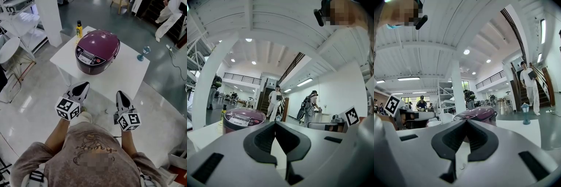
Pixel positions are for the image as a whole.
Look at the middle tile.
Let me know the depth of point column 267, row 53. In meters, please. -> About 5.548 meters from the camera.
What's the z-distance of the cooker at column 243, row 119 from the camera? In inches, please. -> Looks like 8.7 inches.
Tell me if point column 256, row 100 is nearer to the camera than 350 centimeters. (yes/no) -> yes
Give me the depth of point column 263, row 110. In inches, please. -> Roughly 116.3 inches from the viewpoint.
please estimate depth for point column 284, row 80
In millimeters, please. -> 4110 millimeters, roughly.
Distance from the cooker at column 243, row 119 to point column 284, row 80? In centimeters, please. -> I get 407.2 centimeters.
